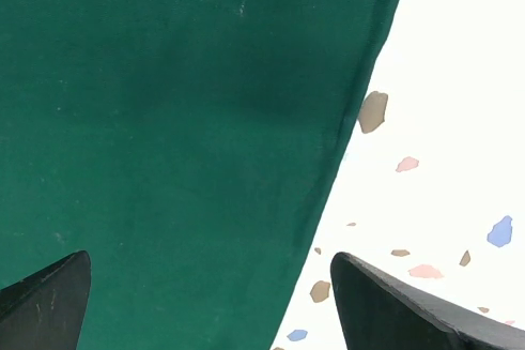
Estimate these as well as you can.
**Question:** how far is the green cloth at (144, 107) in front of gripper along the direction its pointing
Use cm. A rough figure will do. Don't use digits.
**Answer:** Eight centimetres

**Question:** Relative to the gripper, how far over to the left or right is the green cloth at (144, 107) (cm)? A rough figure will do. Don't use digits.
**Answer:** Three centimetres to the left

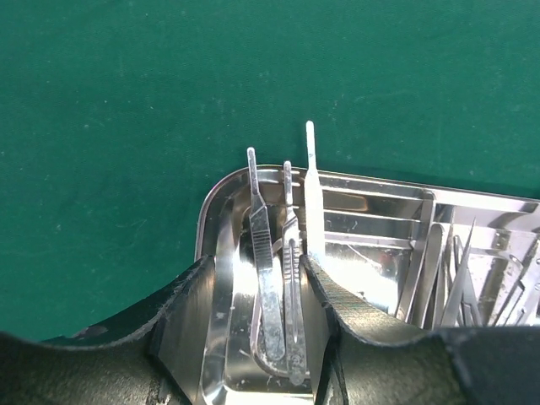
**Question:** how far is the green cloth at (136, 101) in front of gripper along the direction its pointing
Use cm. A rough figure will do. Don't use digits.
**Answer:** Six centimetres

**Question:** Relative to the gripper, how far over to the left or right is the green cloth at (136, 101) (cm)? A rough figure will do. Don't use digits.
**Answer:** Six centimetres to the left

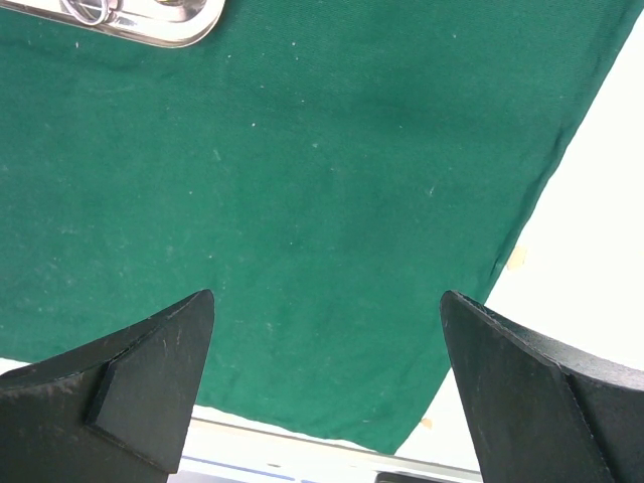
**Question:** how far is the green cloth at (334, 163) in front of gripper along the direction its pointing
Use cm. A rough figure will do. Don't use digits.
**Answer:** Ten centimetres

